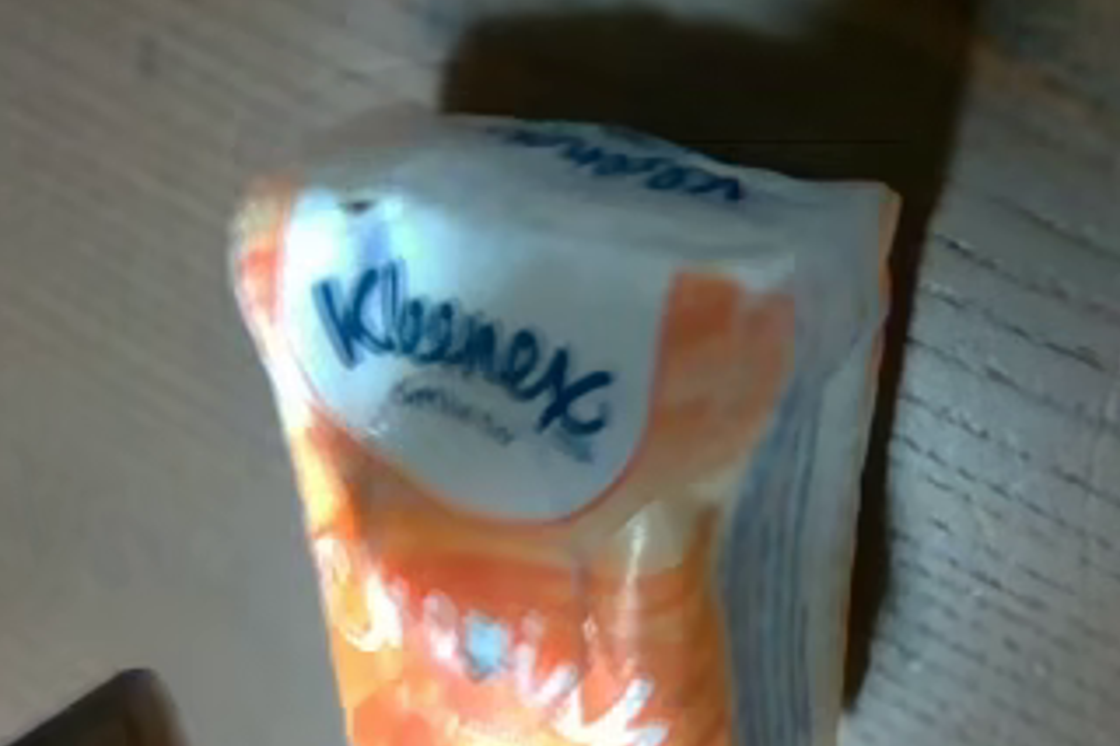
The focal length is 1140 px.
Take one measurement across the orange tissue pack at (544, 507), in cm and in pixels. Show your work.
Actual span ≈ 5.5 cm
Endpoints: (298, 479), (851, 542)
Span in pixels = √((851 − 298)² + (542 − 479)²) = 557 px
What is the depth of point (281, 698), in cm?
18.3
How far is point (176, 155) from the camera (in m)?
0.141
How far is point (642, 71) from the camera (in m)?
0.114
